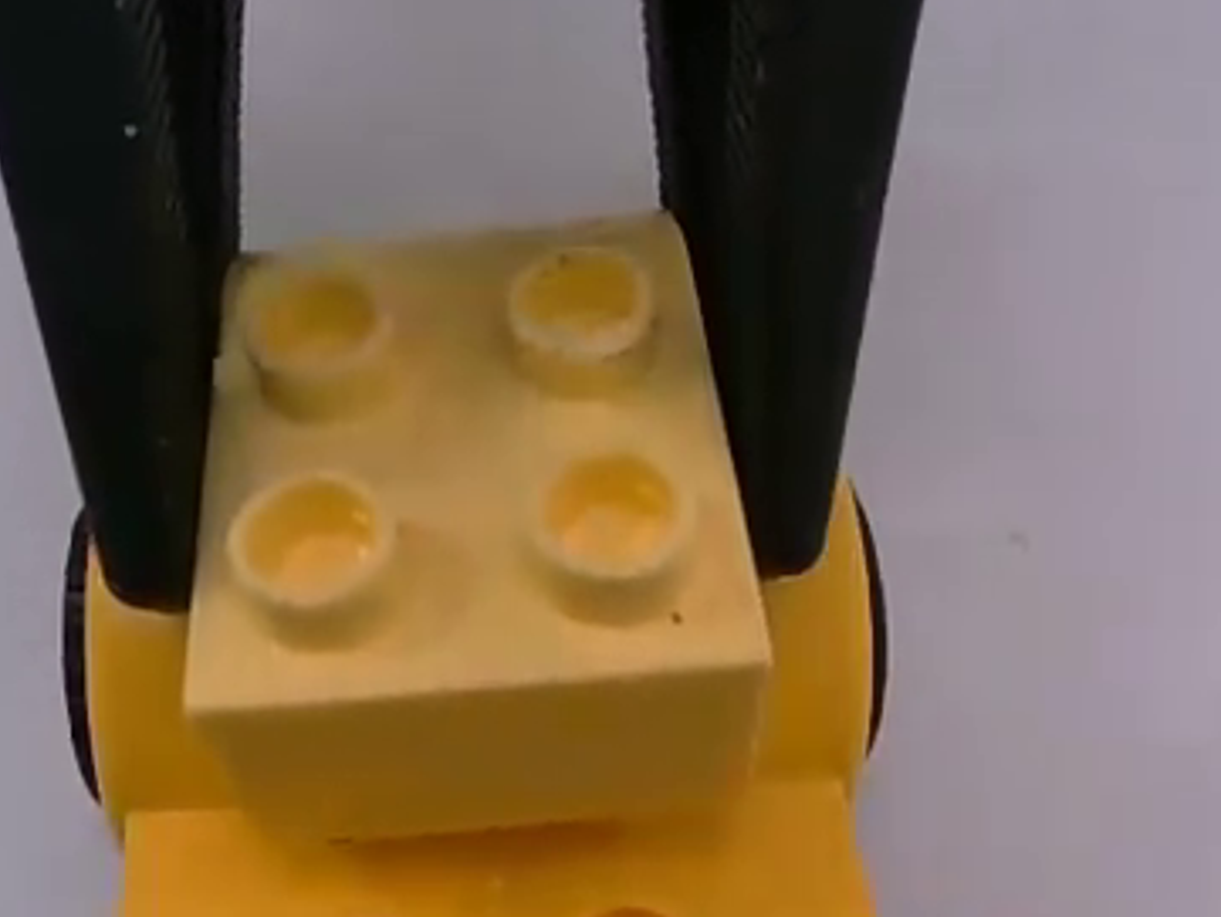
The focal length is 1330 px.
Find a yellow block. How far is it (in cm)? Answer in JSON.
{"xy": [478, 607], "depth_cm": 7.8}
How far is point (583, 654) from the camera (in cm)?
7.6
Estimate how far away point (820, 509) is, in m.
0.09
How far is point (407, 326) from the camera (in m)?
0.09
